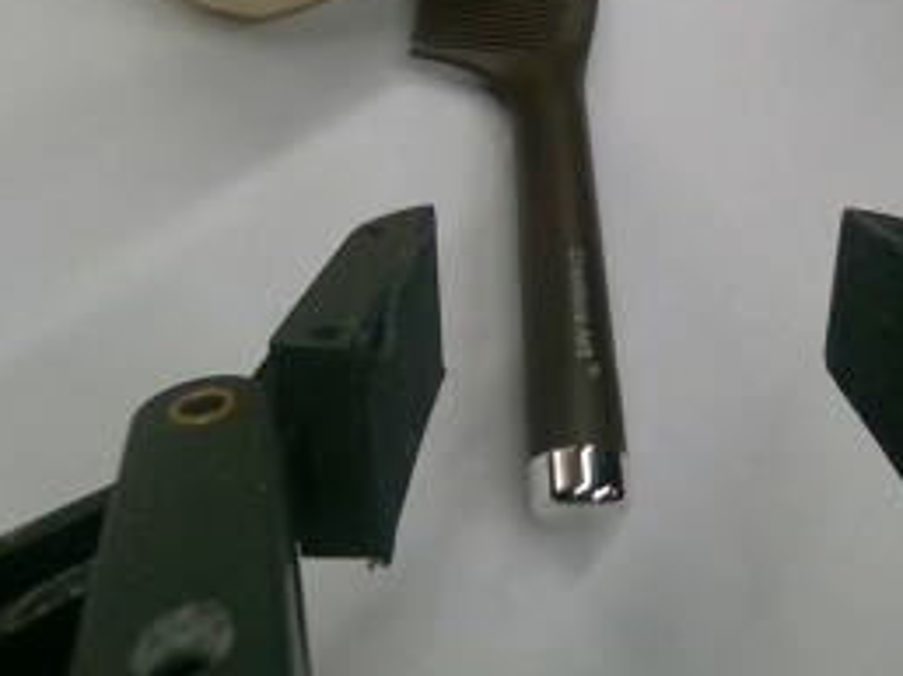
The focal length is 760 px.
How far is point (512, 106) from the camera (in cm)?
19.0
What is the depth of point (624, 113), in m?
0.21
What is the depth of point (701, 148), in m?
0.21
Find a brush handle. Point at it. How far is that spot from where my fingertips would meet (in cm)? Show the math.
Where the fingertips would meet: pixel (628, 269), depth ≈ 11.2 cm
Brush handle: pixel (579, 436), depth ≈ 13.8 cm
Forward = object depth - fingertip depth = 13.8 - 11.2 = 2.6 cm
Right of the fingertips ≈ -0.6 cm
Down from the fingertips ≈ 3.1 cm
Distance = sqrt(forward^2 + right^2 + down^2) = sqrt(2.6^2 + (-0.6)^2 + 3.1^2) = 4.1 cm
